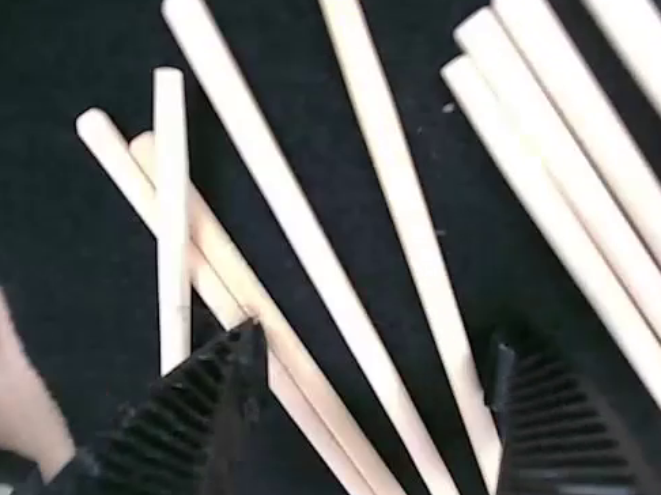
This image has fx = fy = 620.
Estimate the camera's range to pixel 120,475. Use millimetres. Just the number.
88
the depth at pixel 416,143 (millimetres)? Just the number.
104
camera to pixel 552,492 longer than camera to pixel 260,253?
no
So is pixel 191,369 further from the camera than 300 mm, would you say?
no
